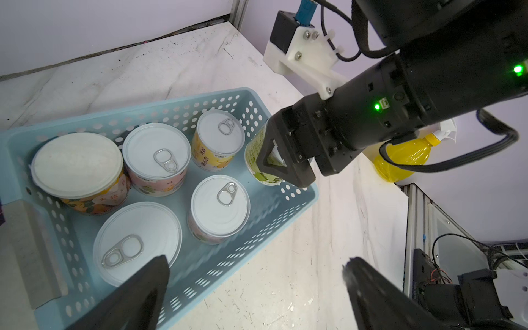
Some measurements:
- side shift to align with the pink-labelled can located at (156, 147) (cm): left 12.9
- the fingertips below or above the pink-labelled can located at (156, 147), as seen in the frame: below
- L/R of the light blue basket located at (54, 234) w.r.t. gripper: left
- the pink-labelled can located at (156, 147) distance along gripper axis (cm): 15.4
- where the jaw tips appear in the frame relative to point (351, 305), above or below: above
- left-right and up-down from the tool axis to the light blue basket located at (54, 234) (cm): left 18.6 / down 4.2
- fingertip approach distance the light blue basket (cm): 6.0
